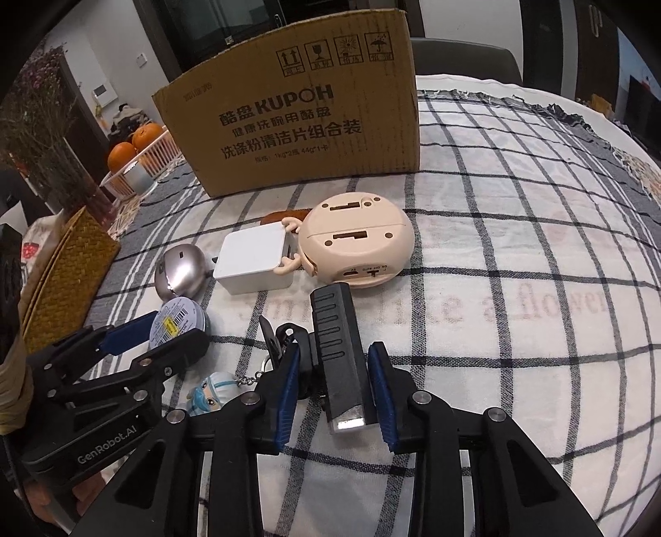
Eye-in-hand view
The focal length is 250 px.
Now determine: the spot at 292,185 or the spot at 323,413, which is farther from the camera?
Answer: the spot at 292,185
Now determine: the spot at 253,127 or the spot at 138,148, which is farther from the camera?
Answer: the spot at 138,148
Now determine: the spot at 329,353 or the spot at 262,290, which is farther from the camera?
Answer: the spot at 262,290
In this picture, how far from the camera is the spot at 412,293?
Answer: 5.8in
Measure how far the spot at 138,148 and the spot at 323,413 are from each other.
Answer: 22.9in
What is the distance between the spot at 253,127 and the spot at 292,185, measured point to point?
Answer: 2.9in
